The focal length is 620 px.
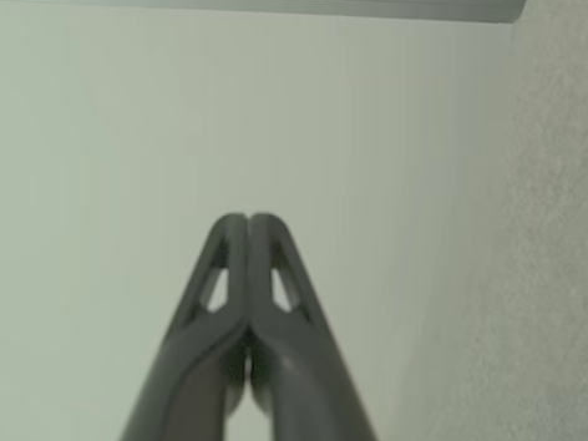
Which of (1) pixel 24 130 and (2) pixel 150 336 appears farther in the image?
(2) pixel 150 336

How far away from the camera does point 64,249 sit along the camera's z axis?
78.2 centimetres

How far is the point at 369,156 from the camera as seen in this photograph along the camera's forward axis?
743 millimetres

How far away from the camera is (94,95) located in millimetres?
654

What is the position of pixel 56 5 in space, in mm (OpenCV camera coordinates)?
(-236, -214, 588)

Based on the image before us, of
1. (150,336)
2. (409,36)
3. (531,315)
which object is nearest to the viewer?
(531,315)

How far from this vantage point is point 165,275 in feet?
2.707

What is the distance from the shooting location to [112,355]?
91.9 centimetres

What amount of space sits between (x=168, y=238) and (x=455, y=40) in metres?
0.417

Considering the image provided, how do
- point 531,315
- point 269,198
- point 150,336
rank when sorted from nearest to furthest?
point 531,315 < point 269,198 < point 150,336

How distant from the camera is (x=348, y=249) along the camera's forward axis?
2.744ft

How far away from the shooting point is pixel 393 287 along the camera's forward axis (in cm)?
88.5

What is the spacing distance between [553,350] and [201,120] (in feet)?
1.601

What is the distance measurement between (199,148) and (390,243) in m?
0.293

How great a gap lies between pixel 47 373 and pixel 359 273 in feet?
1.654

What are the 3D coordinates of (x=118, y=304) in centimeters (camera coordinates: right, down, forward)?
(-24.6, 11.7, 85.1)

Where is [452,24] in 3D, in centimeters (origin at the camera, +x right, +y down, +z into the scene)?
(16.6, -20.7, 64.7)

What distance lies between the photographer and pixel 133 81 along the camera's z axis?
0.649 m

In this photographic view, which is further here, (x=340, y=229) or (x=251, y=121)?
(x=340, y=229)

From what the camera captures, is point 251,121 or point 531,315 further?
point 251,121

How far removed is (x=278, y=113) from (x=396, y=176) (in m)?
0.173

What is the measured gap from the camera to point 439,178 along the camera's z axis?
30.33 inches

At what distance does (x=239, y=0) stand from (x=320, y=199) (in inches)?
10.78
